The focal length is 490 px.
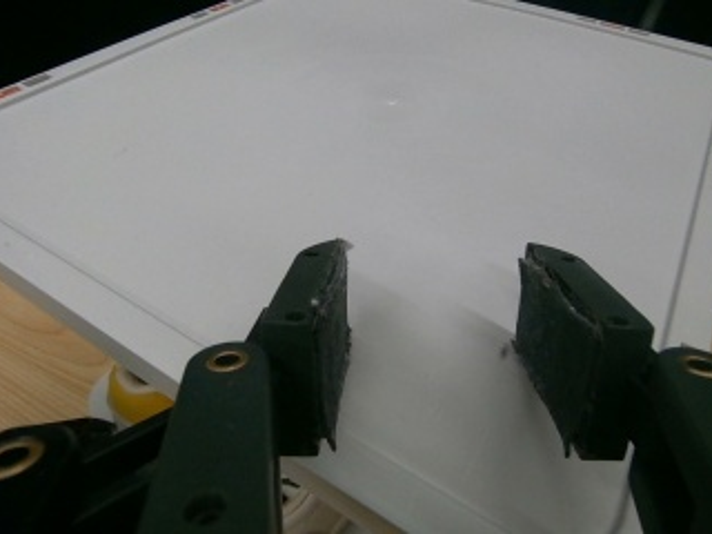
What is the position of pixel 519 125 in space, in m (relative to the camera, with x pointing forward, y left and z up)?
(0.177, -0.062, 0.053)

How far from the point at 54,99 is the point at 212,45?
7.0 centimetres

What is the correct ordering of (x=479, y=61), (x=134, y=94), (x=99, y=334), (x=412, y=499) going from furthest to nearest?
(x=479, y=61)
(x=134, y=94)
(x=99, y=334)
(x=412, y=499)

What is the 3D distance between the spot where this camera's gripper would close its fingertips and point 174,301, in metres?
0.063

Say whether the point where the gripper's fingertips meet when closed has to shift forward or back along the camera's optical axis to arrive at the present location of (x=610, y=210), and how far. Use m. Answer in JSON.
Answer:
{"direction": "forward", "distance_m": 0.030}

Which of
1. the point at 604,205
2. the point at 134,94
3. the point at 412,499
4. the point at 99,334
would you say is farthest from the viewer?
the point at 134,94

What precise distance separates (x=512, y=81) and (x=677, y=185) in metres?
0.083

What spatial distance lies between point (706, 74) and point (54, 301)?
10.28 inches

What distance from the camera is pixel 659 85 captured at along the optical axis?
7.74 inches

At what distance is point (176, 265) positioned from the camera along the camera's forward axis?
13.0 centimetres

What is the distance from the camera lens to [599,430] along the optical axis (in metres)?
0.069

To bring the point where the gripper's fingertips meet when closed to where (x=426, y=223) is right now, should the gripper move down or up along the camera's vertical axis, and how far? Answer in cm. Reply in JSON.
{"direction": "up", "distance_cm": 1.9}

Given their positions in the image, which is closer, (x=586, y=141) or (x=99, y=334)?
(x=99, y=334)

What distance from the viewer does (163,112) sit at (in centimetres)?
18.3

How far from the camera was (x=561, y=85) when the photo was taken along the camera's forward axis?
0.649ft

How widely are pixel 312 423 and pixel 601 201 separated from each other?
0.386 ft

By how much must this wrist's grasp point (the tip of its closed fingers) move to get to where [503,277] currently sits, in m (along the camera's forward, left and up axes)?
(0.004, -0.018, 0.004)

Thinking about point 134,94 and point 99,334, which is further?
point 134,94

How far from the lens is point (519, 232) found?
0.137m

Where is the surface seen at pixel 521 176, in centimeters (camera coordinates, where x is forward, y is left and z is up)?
(15.5, -5.5, 3.0)

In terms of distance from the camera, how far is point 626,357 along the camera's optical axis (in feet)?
0.214

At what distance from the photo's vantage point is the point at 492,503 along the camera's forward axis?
89 millimetres

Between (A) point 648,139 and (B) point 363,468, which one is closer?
(B) point 363,468

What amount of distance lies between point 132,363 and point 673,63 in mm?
249

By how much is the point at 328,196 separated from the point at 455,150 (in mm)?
50

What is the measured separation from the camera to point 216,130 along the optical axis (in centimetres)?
17.5

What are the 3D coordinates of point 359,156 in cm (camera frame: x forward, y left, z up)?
(16.4, -0.1, 3.7)
